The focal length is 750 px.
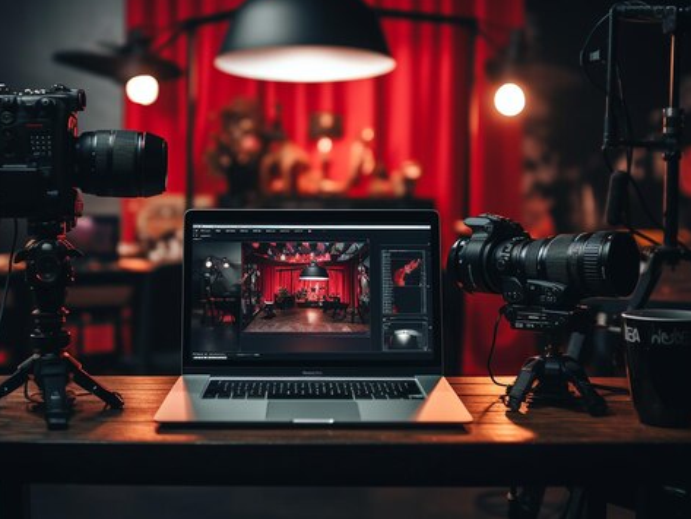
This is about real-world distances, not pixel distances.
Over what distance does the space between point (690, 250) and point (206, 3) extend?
357 cm

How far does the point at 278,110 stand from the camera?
12.7 ft

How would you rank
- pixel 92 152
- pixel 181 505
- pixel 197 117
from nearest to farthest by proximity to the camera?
pixel 92 152, pixel 181 505, pixel 197 117

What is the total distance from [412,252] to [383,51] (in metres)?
1.14

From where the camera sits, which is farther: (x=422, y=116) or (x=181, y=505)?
(x=422, y=116)

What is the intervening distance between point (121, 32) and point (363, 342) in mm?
3690

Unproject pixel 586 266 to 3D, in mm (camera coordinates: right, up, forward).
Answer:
(338, -10, 1067)

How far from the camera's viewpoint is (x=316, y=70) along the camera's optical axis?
247cm

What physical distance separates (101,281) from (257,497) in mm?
1290

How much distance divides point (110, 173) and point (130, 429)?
366 millimetres

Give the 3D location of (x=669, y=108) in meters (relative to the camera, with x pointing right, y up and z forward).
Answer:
(0.49, 0.23, 1.16)

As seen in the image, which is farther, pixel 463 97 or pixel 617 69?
pixel 463 97

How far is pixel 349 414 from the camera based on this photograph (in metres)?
1.00

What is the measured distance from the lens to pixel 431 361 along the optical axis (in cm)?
117

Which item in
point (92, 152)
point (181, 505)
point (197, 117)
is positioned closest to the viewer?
point (92, 152)

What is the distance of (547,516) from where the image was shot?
2.30 m

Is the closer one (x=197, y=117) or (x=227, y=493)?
(x=227, y=493)

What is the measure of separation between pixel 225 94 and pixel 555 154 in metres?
1.95

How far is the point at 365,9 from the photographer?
85.4 inches

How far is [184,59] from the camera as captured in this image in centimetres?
423

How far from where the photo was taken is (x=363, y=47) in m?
2.09

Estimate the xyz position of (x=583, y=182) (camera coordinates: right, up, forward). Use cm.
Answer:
(138, 45, 439)

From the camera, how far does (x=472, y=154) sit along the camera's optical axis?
13.1ft
